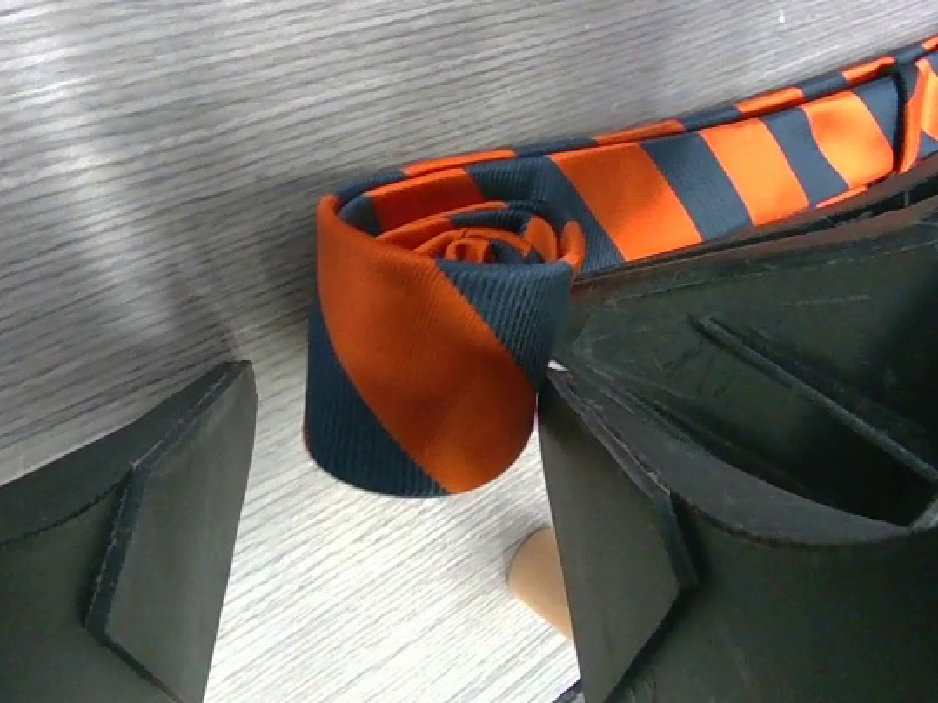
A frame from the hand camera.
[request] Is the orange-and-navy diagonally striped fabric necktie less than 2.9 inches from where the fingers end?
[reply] Yes.
